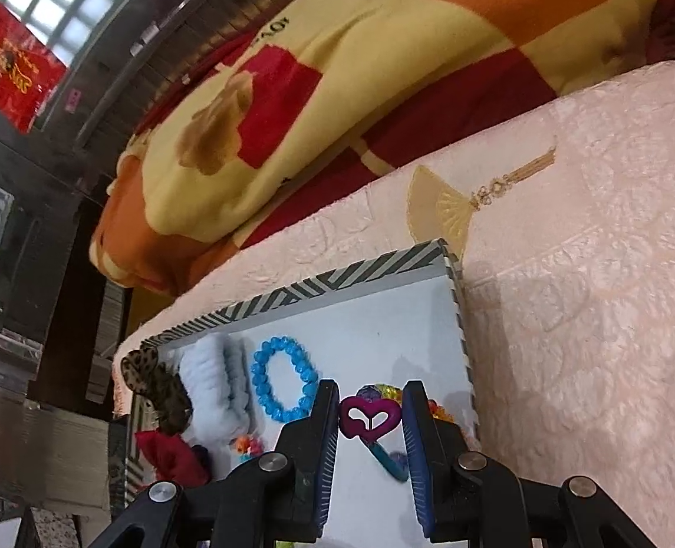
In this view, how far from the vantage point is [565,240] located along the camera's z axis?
0.174 m

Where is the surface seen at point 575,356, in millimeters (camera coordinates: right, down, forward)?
(118, 40, 149)

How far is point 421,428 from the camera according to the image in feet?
0.287

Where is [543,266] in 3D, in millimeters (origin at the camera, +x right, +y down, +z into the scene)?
(113, -6, 177)

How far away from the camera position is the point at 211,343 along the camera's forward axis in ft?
0.850

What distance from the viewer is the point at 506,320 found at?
0.179m

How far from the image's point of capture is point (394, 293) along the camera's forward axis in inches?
8.85

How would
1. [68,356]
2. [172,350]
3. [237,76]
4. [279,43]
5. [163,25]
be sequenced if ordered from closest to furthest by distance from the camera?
[279,43] < [237,76] < [172,350] < [163,25] < [68,356]

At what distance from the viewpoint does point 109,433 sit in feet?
1.254

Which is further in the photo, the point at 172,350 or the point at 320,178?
the point at 172,350

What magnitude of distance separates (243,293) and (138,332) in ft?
0.669

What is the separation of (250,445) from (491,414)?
163mm

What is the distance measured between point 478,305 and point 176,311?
0.281m

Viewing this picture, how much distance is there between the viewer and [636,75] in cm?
15.0

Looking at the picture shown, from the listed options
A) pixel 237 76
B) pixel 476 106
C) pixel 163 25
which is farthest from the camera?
pixel 163 25

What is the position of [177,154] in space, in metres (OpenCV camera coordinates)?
(-0.143, -0.107, 0.289)

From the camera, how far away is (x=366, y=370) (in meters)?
0.215

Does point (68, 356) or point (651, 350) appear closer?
point (651, 350)

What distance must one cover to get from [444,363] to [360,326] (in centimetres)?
6.3

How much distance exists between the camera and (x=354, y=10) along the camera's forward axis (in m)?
0.205

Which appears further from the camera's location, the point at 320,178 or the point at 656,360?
the point at 320,178

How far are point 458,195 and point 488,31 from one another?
0.104m

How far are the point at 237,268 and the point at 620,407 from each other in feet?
0.920
